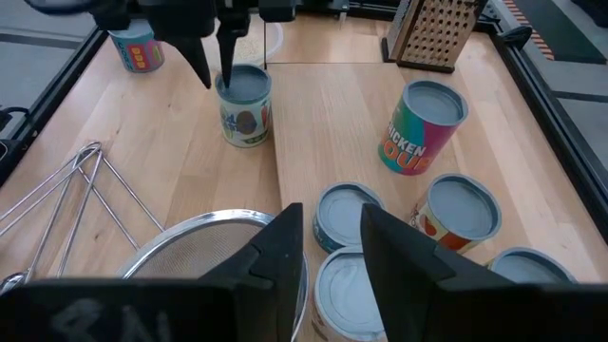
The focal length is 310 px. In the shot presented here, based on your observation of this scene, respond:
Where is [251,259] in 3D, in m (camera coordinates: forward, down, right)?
(0.065, 0.019, -0.011)

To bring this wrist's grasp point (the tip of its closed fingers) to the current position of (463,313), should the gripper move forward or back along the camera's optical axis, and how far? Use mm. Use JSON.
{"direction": "back", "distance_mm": 59}

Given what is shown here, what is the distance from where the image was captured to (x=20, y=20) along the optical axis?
2120 mm

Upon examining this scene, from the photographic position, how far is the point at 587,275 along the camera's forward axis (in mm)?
346

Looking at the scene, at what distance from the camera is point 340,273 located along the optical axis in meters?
0.230

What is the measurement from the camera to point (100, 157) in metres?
0.373

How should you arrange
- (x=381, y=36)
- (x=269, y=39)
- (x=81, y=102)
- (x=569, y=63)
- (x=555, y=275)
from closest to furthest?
(x=555, y=275) < (x=81, y=102) < (x=269, y=39) < (x=381, y=36) < (x=569, y=63)

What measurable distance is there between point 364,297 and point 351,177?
146 millimetres

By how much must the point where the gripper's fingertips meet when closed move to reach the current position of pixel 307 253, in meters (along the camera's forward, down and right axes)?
(0.181, 0.058, -0.007)

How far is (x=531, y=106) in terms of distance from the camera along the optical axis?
19.89 inches

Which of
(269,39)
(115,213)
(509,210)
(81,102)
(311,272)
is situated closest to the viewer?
(311,272)

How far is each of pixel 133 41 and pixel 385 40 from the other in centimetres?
42.1

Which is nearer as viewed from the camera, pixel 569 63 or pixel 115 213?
pixel 115 213

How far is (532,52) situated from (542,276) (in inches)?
118.56

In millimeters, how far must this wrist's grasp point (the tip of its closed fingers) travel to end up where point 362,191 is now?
200

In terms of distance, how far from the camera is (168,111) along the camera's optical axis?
43.2 cm

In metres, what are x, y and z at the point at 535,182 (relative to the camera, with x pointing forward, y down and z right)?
(0.417, 0.016, 0.316)

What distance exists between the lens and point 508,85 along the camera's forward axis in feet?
1.782

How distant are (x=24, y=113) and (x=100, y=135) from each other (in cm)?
10.6

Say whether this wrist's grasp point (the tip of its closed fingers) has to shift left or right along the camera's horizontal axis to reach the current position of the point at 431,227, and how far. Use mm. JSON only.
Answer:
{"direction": "right", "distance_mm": 104}

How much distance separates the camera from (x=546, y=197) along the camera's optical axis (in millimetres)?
405

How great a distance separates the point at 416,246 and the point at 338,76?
399 mm

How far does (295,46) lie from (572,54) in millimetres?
3050

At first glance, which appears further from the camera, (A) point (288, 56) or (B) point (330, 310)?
(A) point (288, 56)

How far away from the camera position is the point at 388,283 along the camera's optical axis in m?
0.081

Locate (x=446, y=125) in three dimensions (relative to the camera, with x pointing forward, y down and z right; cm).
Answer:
(29.0, -4.3, 13.5)

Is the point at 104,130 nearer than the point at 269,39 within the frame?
Yes
